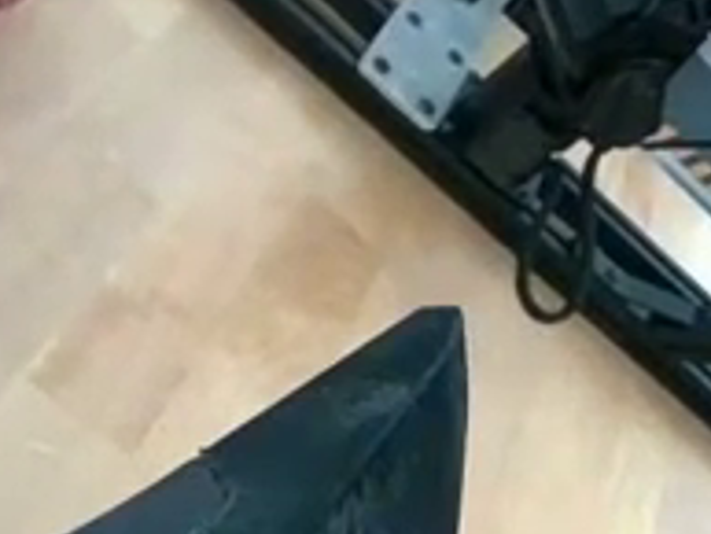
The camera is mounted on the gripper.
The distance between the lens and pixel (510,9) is 69.6 centimetres.
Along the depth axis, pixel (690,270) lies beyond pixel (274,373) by 22.4 centimetres.
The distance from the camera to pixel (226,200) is 52.3 centimetres.
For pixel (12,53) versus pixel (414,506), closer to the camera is pixel (414,506).
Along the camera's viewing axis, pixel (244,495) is 7.2 centimetres out.
